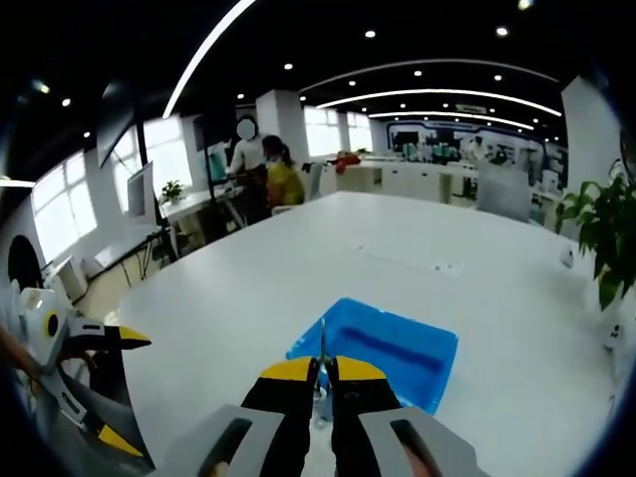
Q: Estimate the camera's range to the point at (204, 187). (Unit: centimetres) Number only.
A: 396.5
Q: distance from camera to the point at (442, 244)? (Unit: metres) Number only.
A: 0.495
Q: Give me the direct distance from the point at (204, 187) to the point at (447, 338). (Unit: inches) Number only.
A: 186.0
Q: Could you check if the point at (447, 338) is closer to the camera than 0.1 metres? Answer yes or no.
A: No.
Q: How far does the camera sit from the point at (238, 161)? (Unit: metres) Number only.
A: 2.166
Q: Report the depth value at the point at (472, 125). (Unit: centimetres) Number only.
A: 418.5
